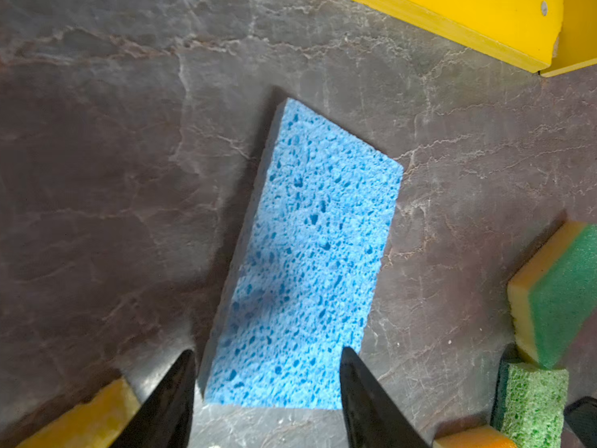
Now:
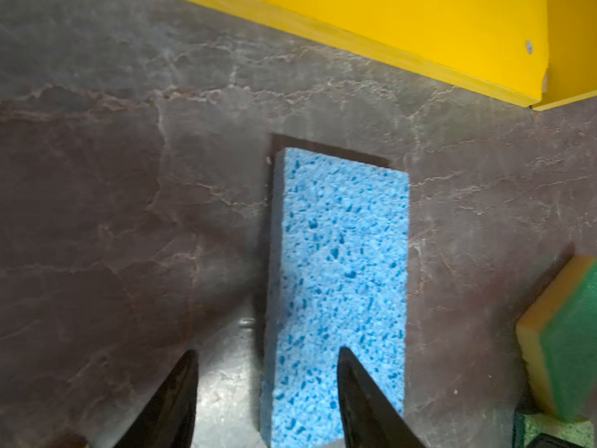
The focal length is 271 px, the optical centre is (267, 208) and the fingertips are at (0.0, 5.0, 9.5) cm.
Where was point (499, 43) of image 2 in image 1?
[515, 2]
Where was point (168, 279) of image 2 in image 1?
[192, 228]
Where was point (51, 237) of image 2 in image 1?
[81, 183]
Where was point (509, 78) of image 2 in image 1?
[522, 41]
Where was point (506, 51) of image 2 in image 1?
[521, 11]
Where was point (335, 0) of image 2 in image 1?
out of view
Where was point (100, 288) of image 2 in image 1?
[129, 234]
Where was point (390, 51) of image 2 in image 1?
[407, 6]
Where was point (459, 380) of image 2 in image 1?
[454, 332]
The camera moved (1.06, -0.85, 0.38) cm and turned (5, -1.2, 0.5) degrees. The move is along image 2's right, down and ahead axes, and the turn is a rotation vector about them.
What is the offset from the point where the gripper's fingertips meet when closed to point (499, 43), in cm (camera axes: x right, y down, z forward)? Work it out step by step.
Match in image 1: (515, 2)
Lens distortion: small, but non-square pixels can throw off triangulation
Depth by eye ~ 18.8 cm
Right of the camera ~ 16.1 cm
Down from the camera ~ -10.8 cm
Offset = (right, down, depth) - fingertips = (16.1, -10.8, 18.8) - (0.0, 5.0, 9.5) = (16.1, -15.8, 9.3) cm
Would closing now pinch that exact spot? no
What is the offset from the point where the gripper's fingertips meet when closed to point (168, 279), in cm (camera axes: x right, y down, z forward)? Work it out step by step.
Match in image 1: (192, 228)
Lens distortion: small
Without the rotation = (192, 228) rotated by (-5, 1.2, -0.5) degrees = (198, 252)
Disparity in x = 198 - 168 = 30 px
Pixels from centre = 198 - 267 = -69 px
Depth = (focal length * move right - pixels from centre * move ahead) / disparity = (271 * 1.06 - (-69) * 0.38) / 30 = (287.26 - (-26.22)) / 30 = 313.48 / 30 = 10.4 cm
Right of the camera ~ -3.8 cm
Down from the camera ~ 2.5 cm
Offset = (right, down, depth) - fingertips = (-3.8, 2.5, 10.4) - (0.0, 5.0, 9.5) = (-3.8, -2.5, 0.9) cm
Would closing now pinch that exact spot? no
